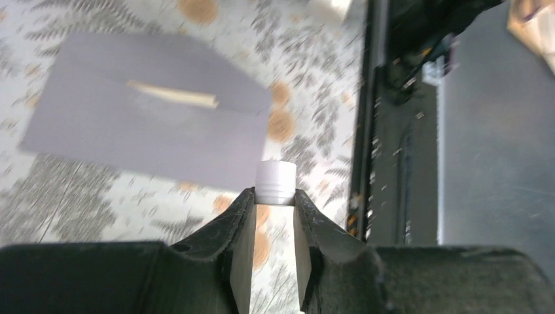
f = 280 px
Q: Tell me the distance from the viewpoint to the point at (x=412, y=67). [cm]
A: 43.7 centimetres
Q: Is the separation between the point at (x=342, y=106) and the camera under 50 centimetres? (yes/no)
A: yes
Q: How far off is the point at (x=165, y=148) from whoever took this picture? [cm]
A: 29.0 centimetres
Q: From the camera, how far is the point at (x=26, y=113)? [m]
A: 0.254 metres
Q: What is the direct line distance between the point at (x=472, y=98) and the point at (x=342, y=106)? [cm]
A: 27.5 centimetres
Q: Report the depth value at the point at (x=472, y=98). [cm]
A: 48.8 centimetres
